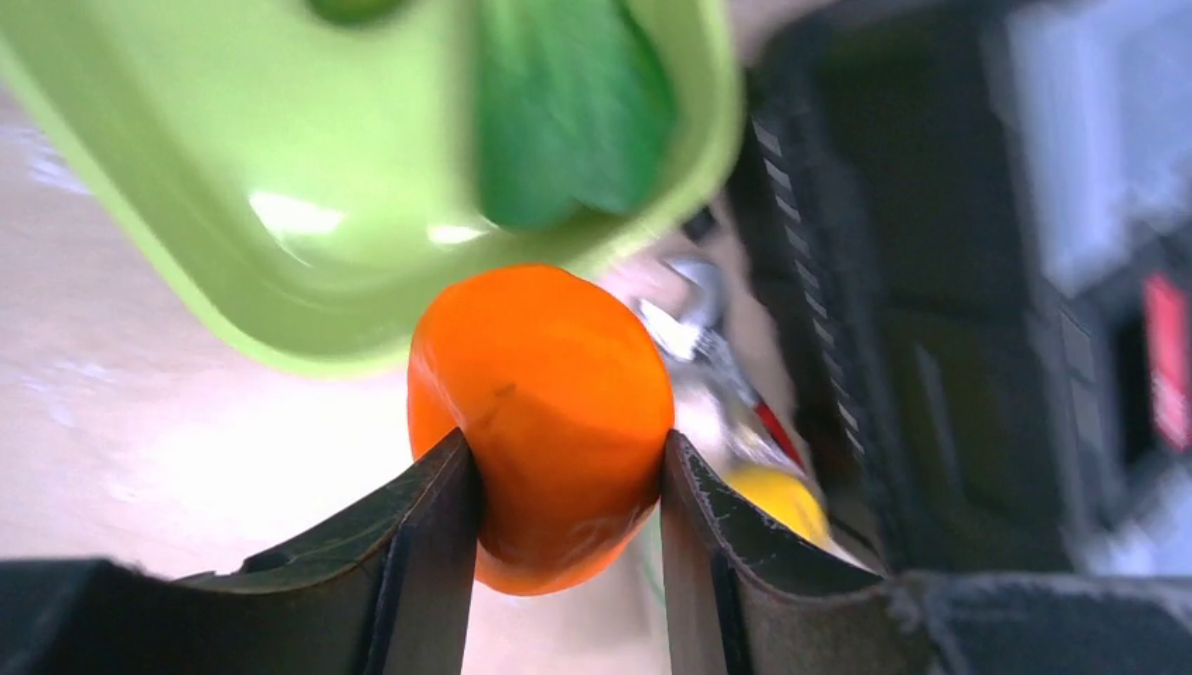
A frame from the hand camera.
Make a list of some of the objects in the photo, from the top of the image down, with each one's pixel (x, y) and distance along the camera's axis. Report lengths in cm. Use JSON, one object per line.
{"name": "green plastic object", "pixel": [302, 183], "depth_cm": 31.4}
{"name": "black plastic crate", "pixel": [979, 203], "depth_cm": 24.2}
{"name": "metal wrench", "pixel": [696, 335], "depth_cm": 41.1}

